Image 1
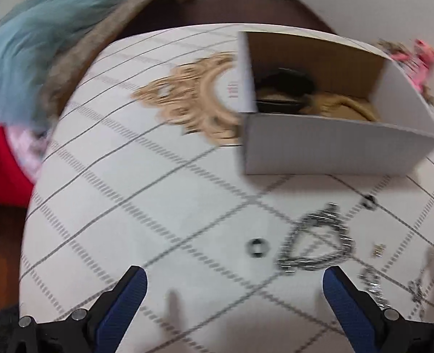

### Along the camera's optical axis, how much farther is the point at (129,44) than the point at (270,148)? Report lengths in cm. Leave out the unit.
17.7

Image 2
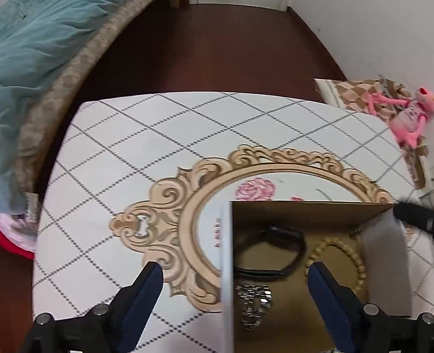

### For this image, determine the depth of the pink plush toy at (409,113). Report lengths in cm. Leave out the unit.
53.1

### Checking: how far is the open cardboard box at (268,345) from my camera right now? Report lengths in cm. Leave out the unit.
16.5

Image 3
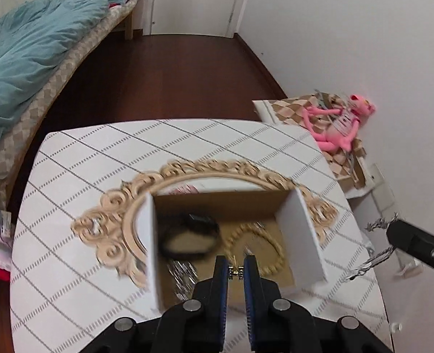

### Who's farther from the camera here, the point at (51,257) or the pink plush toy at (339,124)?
pink plush toy at (339,124)

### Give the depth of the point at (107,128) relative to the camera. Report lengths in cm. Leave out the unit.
37.3

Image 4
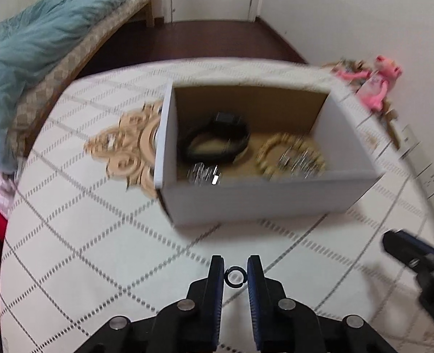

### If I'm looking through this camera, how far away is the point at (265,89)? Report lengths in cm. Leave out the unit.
21.7

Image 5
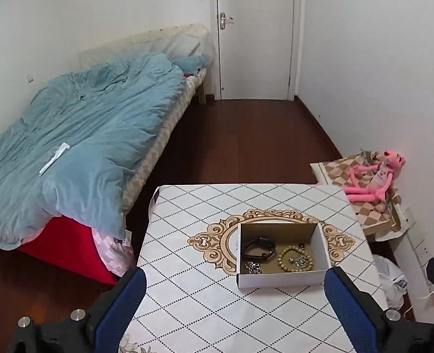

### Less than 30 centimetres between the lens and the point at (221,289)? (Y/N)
N.

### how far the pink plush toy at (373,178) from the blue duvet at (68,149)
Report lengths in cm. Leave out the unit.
122.5

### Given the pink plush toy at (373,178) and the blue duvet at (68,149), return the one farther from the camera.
pink plush toy

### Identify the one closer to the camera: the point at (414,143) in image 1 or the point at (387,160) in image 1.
point at (414,143) in image 1

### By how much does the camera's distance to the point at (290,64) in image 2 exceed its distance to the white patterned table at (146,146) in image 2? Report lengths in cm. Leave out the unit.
91.0

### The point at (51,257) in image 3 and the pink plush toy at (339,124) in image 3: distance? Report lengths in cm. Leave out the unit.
92.1

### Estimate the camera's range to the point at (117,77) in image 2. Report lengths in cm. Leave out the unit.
104.0

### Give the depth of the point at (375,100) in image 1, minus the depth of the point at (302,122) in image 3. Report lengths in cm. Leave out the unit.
-64.9

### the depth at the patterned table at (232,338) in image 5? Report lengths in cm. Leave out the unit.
32.8

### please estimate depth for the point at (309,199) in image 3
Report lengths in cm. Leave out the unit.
34.9

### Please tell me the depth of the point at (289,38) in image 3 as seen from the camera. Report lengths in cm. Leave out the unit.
116.8

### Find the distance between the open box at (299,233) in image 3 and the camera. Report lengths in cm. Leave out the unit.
25.2

